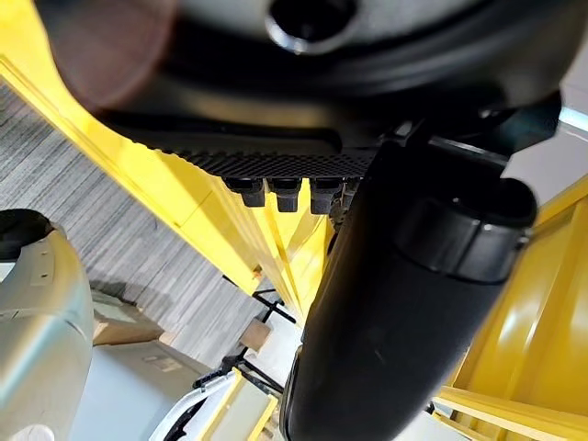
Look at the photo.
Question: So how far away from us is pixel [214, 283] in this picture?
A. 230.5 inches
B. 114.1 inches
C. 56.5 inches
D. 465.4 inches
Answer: C

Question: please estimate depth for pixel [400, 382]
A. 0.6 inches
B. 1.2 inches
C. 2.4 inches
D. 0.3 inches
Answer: C

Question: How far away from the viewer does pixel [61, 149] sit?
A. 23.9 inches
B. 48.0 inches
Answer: A

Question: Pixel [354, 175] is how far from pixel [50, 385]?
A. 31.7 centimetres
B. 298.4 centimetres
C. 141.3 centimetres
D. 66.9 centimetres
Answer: A

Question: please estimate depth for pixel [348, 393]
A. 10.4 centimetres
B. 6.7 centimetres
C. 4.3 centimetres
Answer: B

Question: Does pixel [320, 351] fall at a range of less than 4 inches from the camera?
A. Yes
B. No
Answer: A

